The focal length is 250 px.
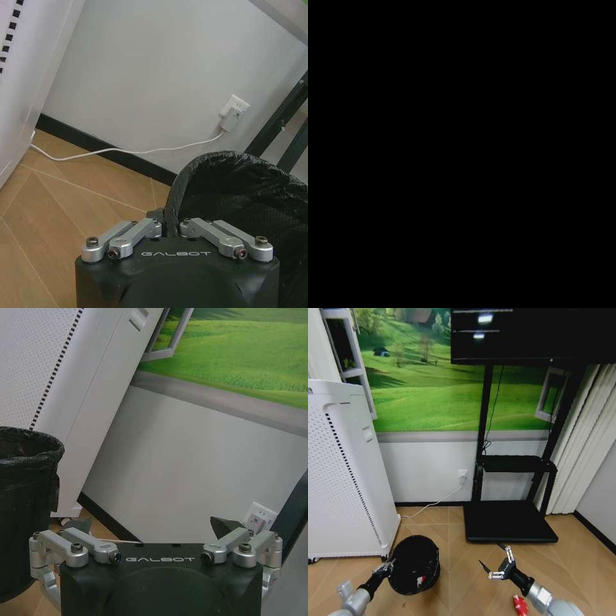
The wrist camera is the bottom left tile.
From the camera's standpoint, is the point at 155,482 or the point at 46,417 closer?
the point at 46,417

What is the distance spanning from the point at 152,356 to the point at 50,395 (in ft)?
2.18

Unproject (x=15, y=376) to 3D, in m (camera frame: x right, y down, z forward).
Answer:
(-0.494, -0.305, 0.862)

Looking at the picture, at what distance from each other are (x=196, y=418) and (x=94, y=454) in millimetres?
445

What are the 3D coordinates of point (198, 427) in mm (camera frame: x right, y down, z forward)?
(179, -141, 1048)

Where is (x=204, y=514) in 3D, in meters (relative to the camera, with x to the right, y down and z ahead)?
(0.189, 0.199, 0.964)

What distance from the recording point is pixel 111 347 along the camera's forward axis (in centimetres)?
82.4

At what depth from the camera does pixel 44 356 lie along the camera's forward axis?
2.551 feet

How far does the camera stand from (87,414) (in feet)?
2.82

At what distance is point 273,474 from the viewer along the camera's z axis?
86.0cm

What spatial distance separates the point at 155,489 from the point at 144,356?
0.68 meters

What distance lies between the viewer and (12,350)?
0.92m

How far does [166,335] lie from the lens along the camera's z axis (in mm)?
1226

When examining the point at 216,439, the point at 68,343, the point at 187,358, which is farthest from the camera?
the point at 187,358

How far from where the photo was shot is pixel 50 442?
0.47 meters

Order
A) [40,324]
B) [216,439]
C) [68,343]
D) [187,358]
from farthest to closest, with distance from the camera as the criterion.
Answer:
[187,358], [216,439], [40,324], [68,343]

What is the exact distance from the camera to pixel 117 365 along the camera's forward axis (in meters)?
0.87

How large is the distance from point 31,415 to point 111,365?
0.32 metres

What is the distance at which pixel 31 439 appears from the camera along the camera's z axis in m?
0.50

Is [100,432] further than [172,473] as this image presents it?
No

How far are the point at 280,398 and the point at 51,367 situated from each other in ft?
2.50

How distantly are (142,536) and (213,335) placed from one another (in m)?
0.92

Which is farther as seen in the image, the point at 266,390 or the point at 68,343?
the point at 266,390
